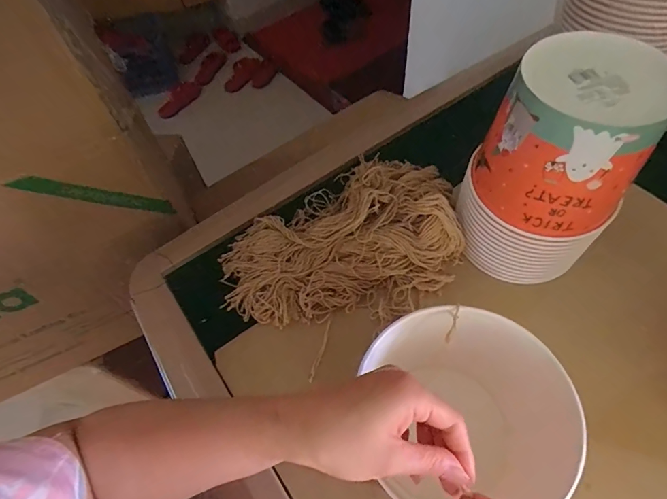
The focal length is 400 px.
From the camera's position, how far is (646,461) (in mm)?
385

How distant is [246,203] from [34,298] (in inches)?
13.79

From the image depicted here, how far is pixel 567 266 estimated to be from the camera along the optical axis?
0.477 meters

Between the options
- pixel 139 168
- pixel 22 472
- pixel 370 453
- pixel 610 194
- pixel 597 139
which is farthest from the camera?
pixel 139 168

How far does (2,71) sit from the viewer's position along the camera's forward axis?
0.335 meters

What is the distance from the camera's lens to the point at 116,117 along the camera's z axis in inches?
19.10

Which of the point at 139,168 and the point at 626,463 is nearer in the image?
the point at 626,463

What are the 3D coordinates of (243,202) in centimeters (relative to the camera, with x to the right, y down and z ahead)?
(-13.2, -7.0, 59.4)

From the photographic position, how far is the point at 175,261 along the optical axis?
54.5 centimetres

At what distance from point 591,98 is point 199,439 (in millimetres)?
410

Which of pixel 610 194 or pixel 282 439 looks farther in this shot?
pixel 610 194

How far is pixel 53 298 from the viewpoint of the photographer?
0.626 meters

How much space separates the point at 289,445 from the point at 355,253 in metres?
0.275

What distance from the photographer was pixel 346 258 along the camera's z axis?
0.489m

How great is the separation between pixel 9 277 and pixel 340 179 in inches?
19.58

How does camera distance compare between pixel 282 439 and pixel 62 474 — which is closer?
pixel 282 439

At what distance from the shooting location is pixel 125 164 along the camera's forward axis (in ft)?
1.867

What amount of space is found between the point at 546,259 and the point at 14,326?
78.6cm

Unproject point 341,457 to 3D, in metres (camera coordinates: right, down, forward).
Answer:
(0.005, 0.120, 0.228)

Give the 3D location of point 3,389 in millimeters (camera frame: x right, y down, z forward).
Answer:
(-618, 263, 755)

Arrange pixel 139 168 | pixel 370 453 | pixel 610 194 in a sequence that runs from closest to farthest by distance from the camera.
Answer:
pixel 370 453
pixel 610 194
pixel 139 168

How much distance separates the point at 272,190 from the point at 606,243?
464 mm

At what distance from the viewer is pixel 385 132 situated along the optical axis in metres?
0.644
